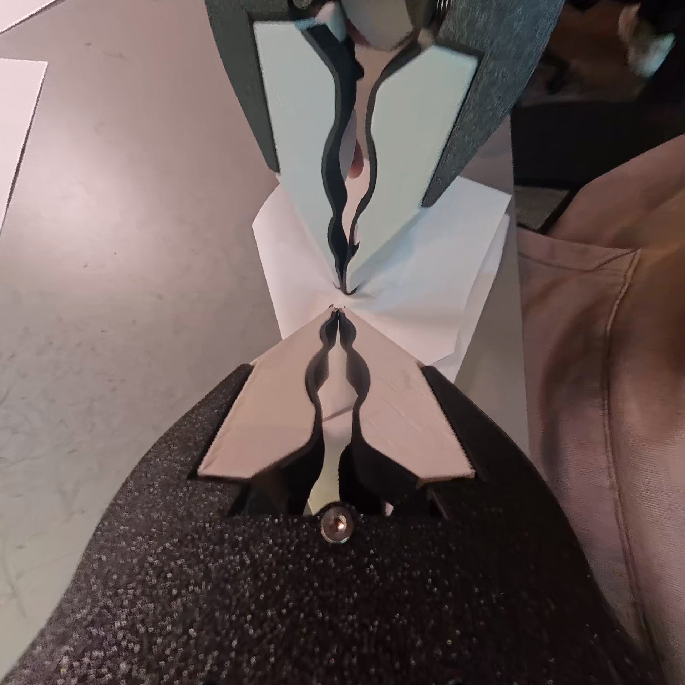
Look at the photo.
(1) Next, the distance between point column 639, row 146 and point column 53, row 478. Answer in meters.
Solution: 0.499 m
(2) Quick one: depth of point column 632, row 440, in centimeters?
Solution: 14.4 cm
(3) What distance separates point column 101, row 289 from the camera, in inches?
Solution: 6.1 in
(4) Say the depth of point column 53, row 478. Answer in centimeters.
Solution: 13.6 cm
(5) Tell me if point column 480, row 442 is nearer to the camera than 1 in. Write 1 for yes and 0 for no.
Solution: 0
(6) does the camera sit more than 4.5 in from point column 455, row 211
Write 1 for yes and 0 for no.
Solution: 1
